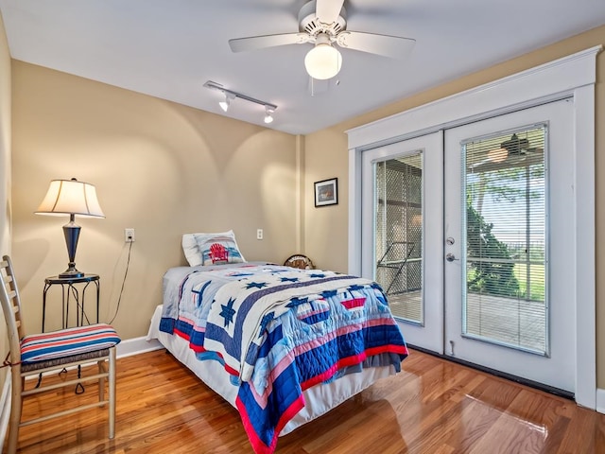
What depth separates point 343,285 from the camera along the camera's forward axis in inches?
79.2

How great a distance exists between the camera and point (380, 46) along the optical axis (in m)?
1.84

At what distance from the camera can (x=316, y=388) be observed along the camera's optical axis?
1.71 metres

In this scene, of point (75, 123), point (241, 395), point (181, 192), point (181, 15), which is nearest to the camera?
point (241, 395)

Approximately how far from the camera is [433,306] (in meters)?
2.79

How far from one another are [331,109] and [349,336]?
230 cm

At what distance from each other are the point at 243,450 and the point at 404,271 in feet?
6.76

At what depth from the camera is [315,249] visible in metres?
3.91

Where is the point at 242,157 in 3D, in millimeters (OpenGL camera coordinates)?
(-667, 772, -3547)

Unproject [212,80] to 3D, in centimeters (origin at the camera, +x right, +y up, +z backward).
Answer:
(-75, 122, -266)

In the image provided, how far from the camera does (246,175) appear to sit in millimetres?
3572

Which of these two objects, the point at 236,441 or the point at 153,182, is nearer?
the point at 236,441

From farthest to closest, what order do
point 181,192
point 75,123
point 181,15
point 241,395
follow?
point 181,192 > point 75,123 > point 181,15 > point 241,395

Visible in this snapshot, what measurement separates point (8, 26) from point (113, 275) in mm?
1824

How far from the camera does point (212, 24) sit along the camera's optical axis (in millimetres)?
1952

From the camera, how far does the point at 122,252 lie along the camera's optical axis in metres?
2.76

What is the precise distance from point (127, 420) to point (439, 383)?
201 cm

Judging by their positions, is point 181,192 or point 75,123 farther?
point 181,192

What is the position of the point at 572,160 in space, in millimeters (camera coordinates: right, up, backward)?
(1754, 433, -2074)

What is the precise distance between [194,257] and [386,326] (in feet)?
5.94

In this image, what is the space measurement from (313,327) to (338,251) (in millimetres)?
1951

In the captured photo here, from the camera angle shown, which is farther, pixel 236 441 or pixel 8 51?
pixel 8 51

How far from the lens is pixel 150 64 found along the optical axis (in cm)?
241
